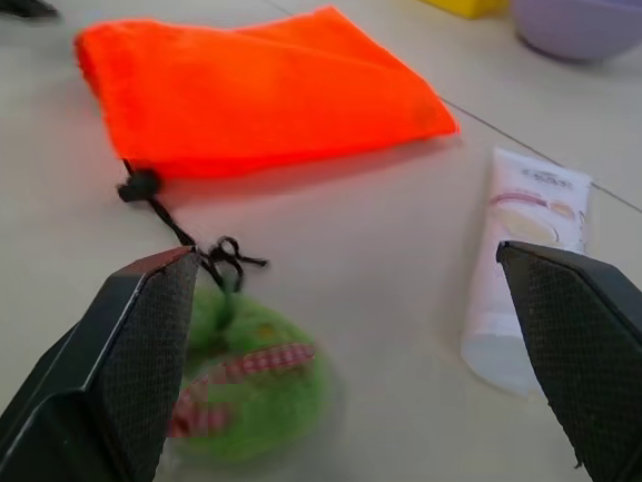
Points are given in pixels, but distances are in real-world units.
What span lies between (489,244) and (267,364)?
125mm

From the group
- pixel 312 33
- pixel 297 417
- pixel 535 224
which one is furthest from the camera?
pixel 312 33

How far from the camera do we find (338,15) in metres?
0.34

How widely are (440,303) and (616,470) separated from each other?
13.1cm

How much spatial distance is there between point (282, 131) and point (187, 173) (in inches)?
2.12

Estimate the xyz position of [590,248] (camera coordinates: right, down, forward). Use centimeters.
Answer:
(14.1, 0.4, 23.2)

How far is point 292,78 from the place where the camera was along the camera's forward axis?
0.25m

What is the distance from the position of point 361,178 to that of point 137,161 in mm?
119

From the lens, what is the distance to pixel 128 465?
0.06 m

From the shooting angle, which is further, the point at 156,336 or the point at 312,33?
the point at 312,33

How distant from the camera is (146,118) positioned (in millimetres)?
211

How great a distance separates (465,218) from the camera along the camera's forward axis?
0.24 meters

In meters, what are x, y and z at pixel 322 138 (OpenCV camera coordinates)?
(0.001, -0.055, 0.238)

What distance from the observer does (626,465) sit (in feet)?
0.21

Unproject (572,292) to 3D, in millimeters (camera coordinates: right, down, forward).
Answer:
(43, 9, 75)

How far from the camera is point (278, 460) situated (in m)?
0.14

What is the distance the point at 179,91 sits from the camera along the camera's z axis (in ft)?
0.74

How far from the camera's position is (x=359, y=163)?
0.26m

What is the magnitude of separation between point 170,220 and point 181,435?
106 millimetres

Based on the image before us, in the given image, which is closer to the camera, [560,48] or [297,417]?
[297,417]

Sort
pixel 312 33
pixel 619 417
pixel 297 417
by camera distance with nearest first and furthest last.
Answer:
1. pixel 619 417
2. pixel 297 417
3. pixel 312 33

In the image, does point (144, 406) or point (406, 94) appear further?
point (406, 94)

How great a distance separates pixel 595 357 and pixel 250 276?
143 millimetres
